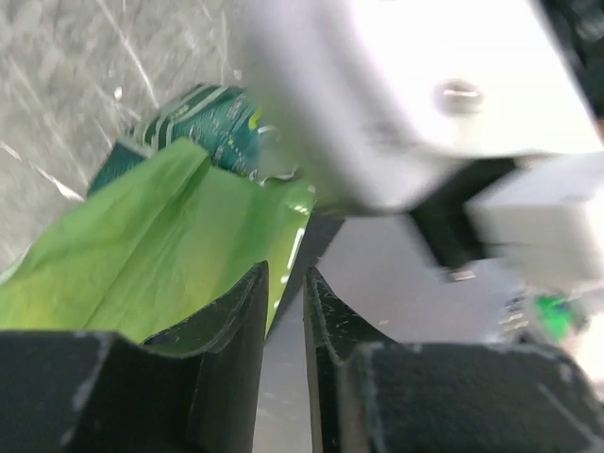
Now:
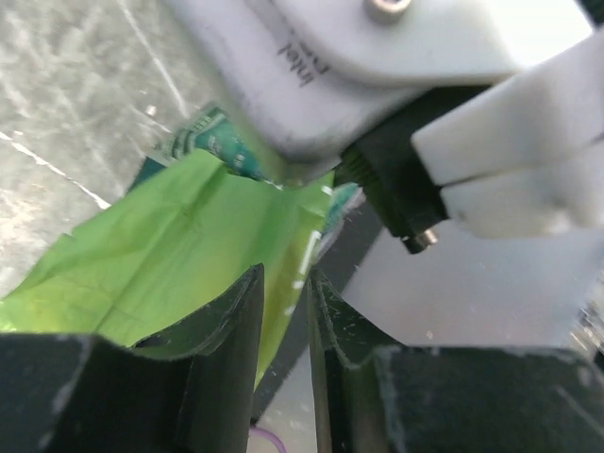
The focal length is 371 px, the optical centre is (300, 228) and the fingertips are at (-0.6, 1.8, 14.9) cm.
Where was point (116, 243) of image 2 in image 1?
[105, 234]
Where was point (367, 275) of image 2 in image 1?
[329, 265]
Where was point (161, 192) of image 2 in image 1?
[151, 183]
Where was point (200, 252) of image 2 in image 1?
[187, 243]
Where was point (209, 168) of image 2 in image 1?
[195, 160]
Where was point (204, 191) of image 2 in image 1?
[189, 182]
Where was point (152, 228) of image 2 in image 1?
[140, 219]
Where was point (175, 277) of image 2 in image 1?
[163, 268]
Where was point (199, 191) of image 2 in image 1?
[186, 182]
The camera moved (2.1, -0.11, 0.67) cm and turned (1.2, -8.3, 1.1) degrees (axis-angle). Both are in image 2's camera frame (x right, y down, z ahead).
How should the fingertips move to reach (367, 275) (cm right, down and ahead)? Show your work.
In image 1: (329, 265)
Lens distortion: small
Corrected for the turn = (329, 265) rotated by (-1.2, 8.3, -1.1) degrees = (385, 273)
Disparity in x = 385 − 367 = 18 px
Pixels from centre = 385 − 300 = 85 px
Depth = (focal length × move right − pixels from centre × move ahead) ÷ disparity = (371 × 2.1 − 85 × 0.67) ÷ 18 = (779.1 − 56.95) ÷ 18 = 722.15 ÷ 18 = 40.1 cm
Right of the camera = (x − centre x) × depth ÷ focal length = (367 − 300) × 40.1 ÷ 371 = 7.2 cm
Down from the camera = (y − centre y) × depth ÷ focal length = (275 − 228) × 40.1 ÷ 371 = 5.1 cm
Offset = (right, down, depth) − fingertips = (7.2, 5.1, 40.1) − (-0.6, 1.8, 14.9) = (7.8, 3.3, 25.2) cm
Would the fingertips close on that exact spot? no
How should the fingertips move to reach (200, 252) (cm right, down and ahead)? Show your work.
In image 1: (187, 243)
Lens distortion: small
Corrected for the turn = (187, 243) rotated by (-1.2, 8.3, -1.1) degrees = (244, 252)
Disparity in x = 244 − 200 = 44 px
Pixels from centre = 244 − 300 = -56 px
Depth = (focal length × move right − pixels from centre × move ahead) ÷ disparity = (371 × 2.1 − (-56) × 0.67) ÷ 44 = (779.1 − (-37.52)) ÷ 44 = 816.62 ÷ 44 = 18.6 cm
Right of the camera = (x − centre x) × depth ÷ focal length = (200 − 300) × 18.6 ÷ 371 = -5.0 cm
Down from the camera = (y − centre y) × depth ÷ focal length = (252 − 228) × 18.6 ÷ 371 = 1.2 cm
Offset = (right, down, depth) − fingertips = (-5.0, 1.2, 18.6) − (-0.6, 1.8, 14.9) = (-4.4, -0.6, 3.7) cm
Would the fingertips close on that exact spot? no
